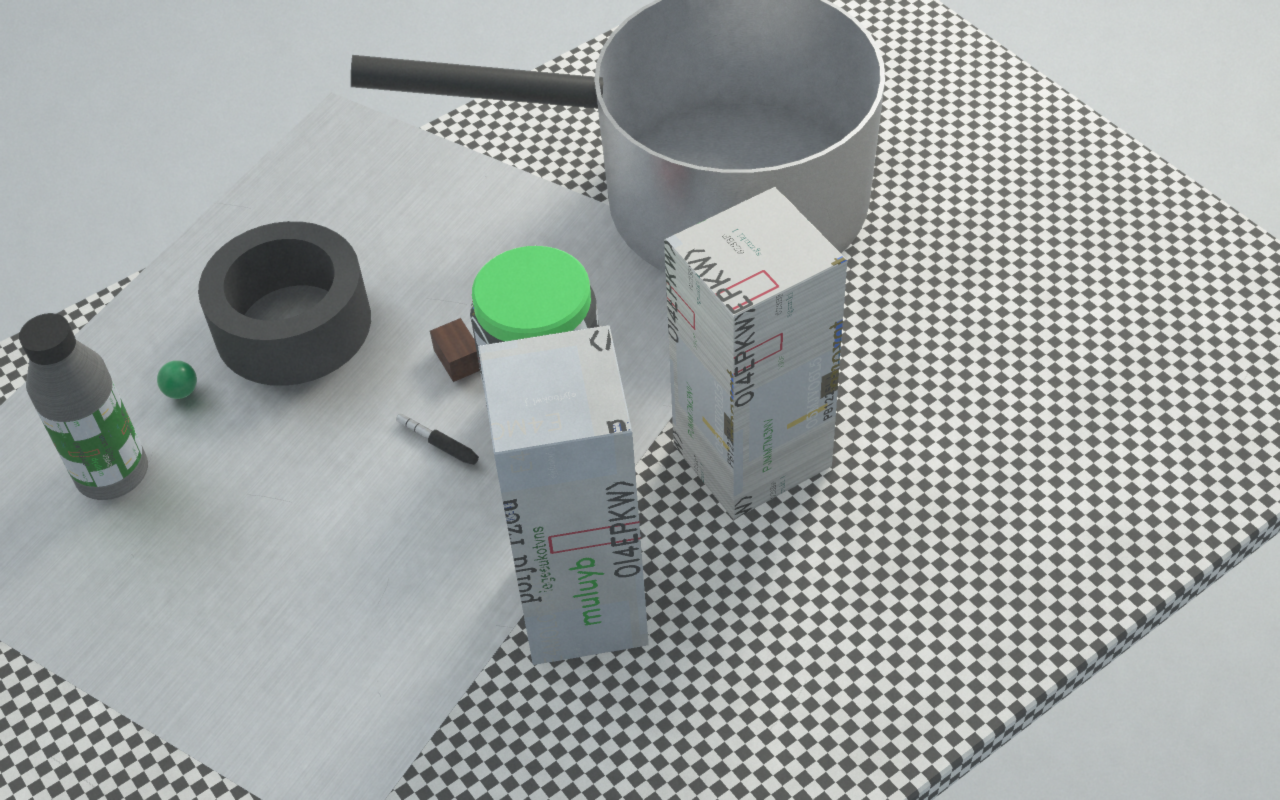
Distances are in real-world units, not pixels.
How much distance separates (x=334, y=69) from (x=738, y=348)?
62.19 inches

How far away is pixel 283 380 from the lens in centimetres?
115.5

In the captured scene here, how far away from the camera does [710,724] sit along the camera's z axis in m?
0.985

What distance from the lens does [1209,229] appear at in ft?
3.983

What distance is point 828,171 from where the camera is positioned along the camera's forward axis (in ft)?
3.708

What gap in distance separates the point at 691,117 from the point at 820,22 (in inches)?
5.22

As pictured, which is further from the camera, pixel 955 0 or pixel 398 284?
pixel 955 0

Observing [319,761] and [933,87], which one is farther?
[933,87]

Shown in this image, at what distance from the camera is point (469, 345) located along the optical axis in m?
1.148

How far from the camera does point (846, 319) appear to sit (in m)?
1.176

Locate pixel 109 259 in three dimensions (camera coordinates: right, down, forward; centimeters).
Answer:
(-68.0, -18.0, 216.9)

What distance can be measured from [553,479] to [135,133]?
5.358 ft

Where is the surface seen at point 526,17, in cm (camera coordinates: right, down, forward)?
(-16.3, -55.1, 243.8)

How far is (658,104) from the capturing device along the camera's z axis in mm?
1288

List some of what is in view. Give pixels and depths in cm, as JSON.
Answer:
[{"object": "plug", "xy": [440, 440], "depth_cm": 111.2}, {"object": "block", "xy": [455, 349], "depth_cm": 114.6}]

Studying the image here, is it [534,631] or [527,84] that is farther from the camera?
[527,84]

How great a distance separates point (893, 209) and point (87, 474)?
23.31 inches

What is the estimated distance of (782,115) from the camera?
4.273ft
